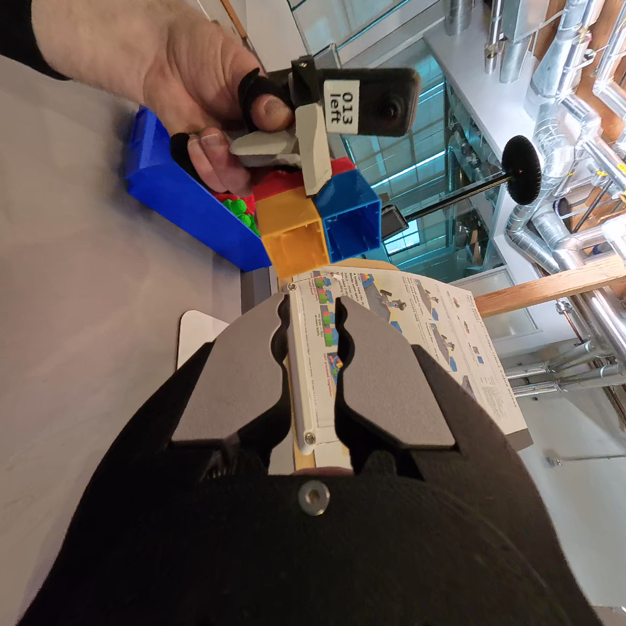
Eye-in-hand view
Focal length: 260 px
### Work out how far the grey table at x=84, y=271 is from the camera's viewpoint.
Roughly 296 mm

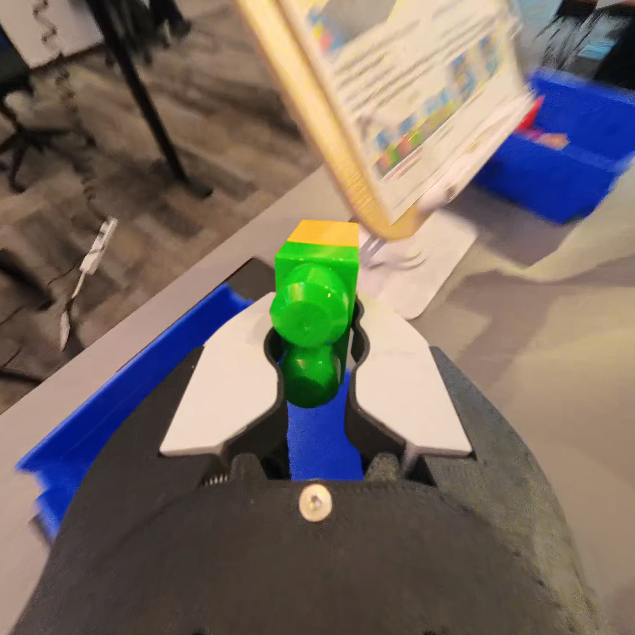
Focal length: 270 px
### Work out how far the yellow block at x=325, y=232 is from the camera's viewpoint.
Roughly 119 mm

